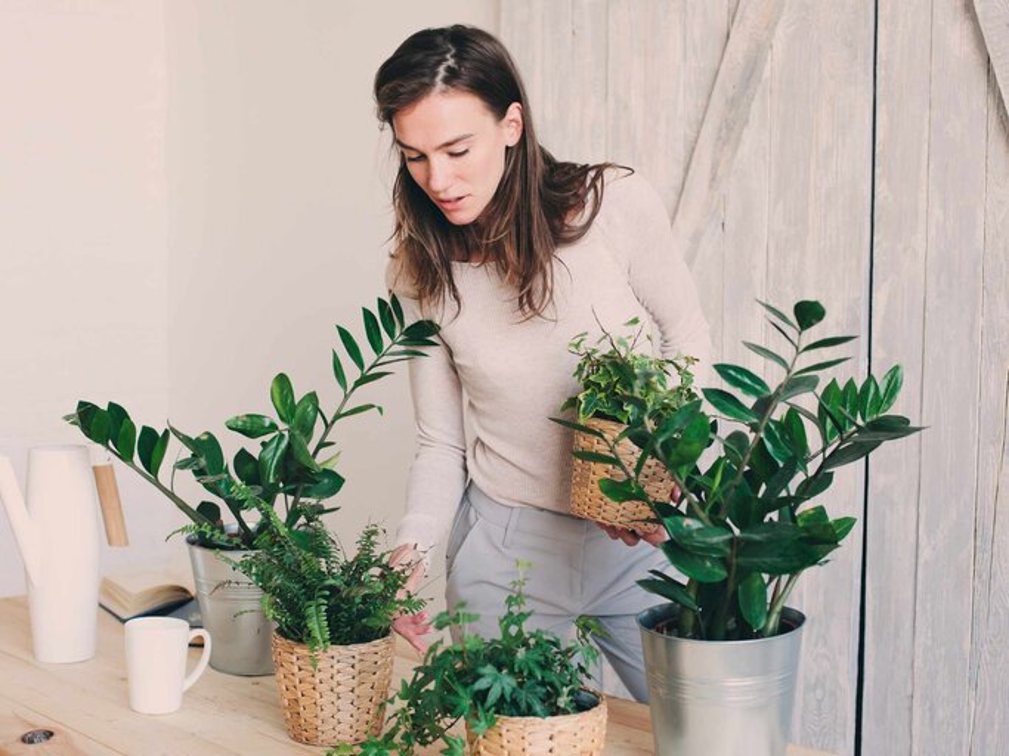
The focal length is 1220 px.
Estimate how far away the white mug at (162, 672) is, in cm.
154.8
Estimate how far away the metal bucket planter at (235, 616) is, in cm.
168.9
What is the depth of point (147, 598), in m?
1.994
